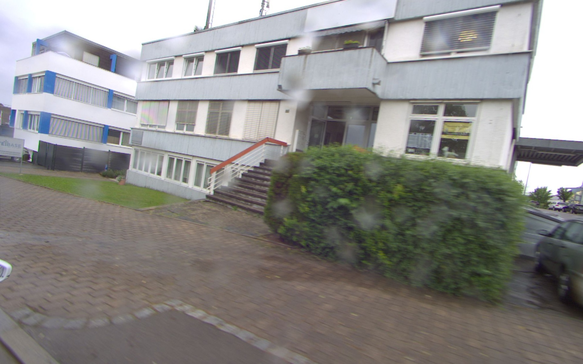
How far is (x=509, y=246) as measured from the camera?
4.85m

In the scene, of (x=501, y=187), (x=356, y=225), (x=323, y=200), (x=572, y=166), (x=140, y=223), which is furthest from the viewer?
(x=572, y=166)

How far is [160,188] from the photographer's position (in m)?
19.9

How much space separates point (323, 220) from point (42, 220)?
19.2 feet

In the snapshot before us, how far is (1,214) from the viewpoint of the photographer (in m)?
6.51

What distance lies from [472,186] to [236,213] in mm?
6403

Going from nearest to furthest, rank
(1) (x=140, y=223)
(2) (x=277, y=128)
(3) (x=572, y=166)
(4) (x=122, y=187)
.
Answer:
(1) (x=140, y=223) < (2) (x=277, y=128) < (4) (x=122, y=187) < (3) (x=572, y=166)

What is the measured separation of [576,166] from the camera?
1887 centimetres

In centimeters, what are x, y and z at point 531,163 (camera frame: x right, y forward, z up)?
(1591, 1997, 173)

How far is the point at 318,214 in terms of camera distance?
5.88m

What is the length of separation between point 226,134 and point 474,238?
13.9 metres

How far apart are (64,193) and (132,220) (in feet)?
17.8

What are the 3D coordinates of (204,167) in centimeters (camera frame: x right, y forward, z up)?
(-510, 1731, 127)

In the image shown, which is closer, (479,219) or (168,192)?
(479,219)

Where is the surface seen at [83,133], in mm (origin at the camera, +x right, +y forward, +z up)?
(-18791, 26879, 4950)

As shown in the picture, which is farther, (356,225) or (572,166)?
(572,166)

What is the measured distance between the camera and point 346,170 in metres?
5.76

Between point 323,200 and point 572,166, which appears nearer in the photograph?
point 323,200

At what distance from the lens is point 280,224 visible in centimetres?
642

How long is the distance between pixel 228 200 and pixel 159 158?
505 inches

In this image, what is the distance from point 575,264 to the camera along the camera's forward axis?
4738 millimetres

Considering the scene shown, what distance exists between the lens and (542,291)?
18.6ft

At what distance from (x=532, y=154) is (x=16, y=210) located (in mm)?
25997
